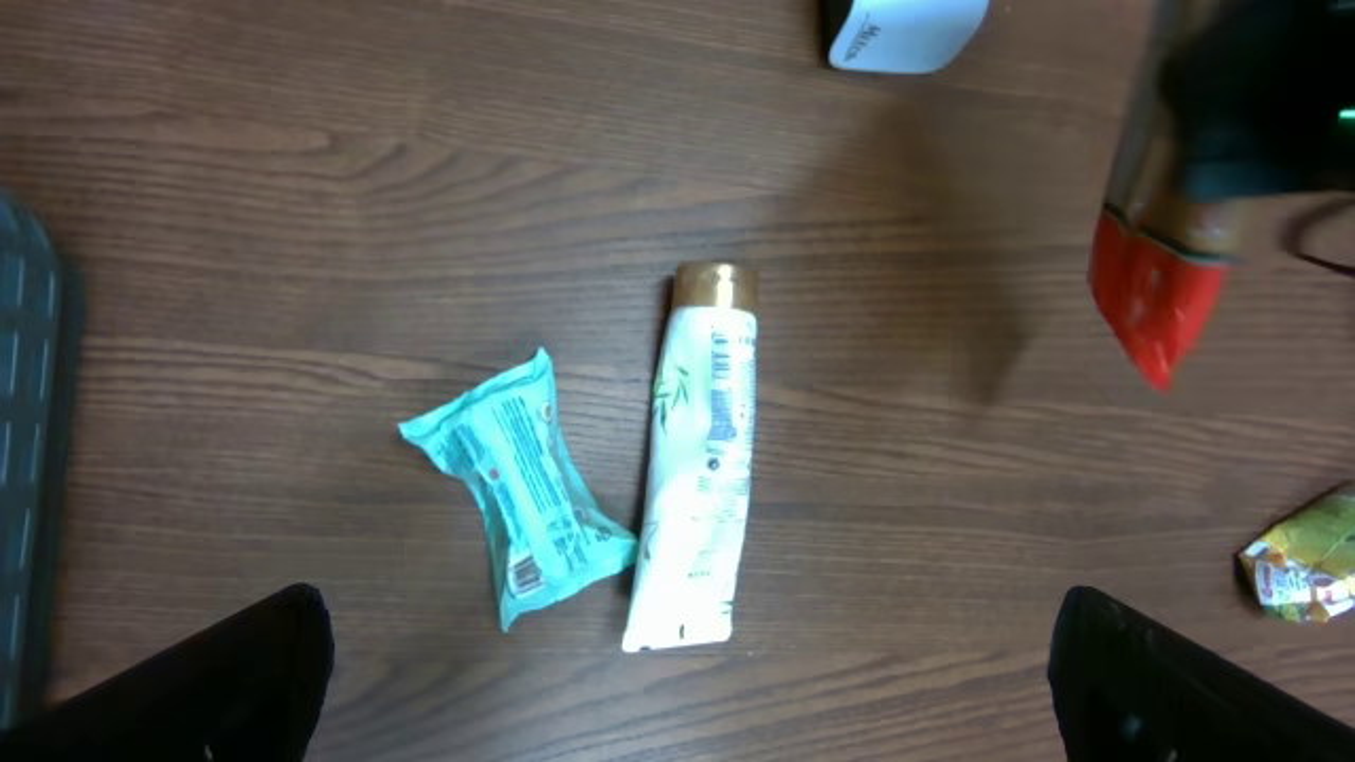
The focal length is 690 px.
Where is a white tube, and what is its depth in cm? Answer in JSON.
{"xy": [708, 363], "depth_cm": 36.7}
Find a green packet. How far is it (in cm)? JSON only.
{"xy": [492, 437], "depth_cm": 35.1}
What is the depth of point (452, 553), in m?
0.372
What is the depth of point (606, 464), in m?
0.395
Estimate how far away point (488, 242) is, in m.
0.392
